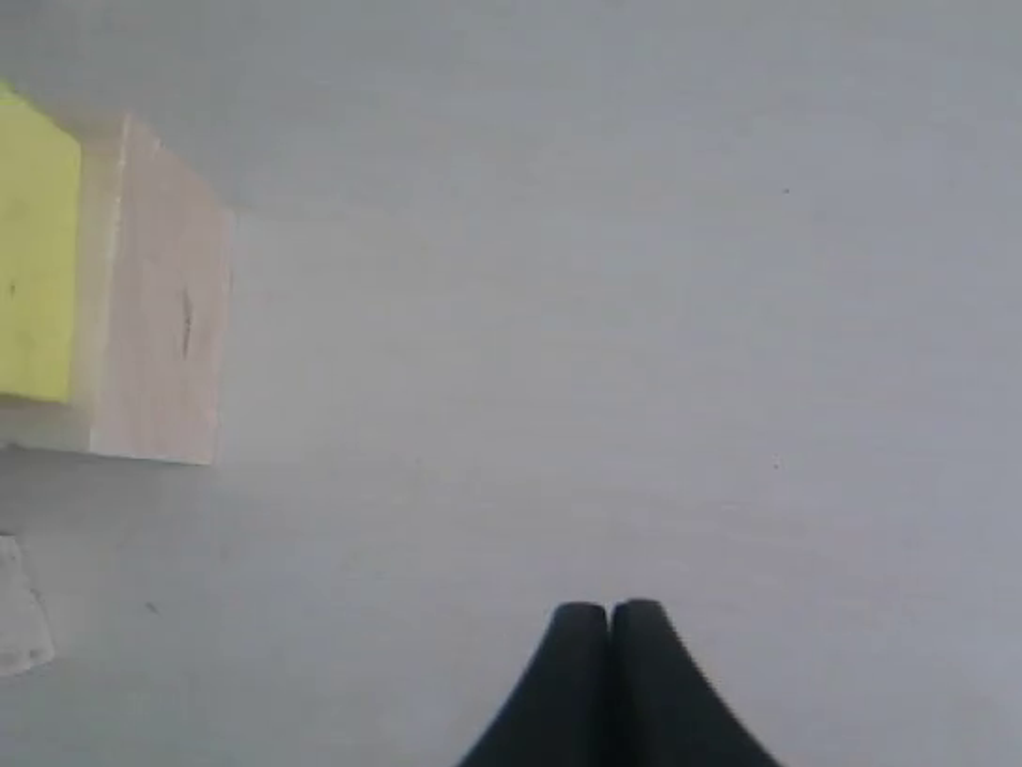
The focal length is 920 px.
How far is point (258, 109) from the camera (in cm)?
29.4
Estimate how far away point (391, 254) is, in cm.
29.4
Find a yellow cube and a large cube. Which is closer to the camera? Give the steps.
Yellow cube: at (34, 247), depth ≈ 18.9 cm
Large cube: at (160, 303), depth ≈ 23.7 cm
Compare the depths: 18.9 < 23.7
Answer: yellow cube
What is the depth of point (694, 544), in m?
0.294
